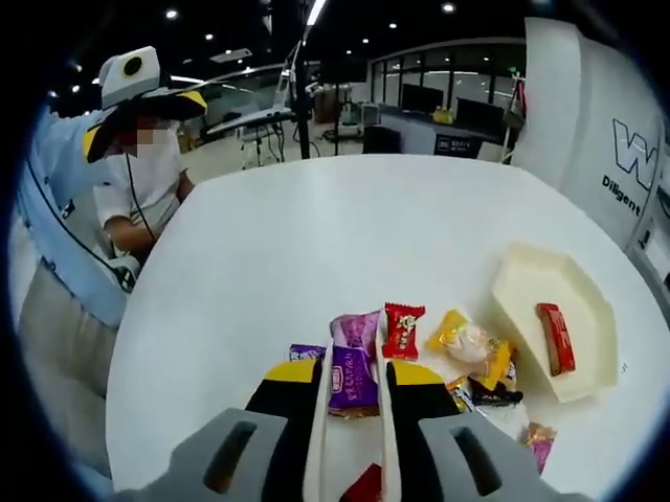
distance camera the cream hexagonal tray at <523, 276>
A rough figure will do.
20 cm
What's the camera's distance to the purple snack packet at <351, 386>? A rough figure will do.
11 cm
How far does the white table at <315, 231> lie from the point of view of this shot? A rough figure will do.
27 cm
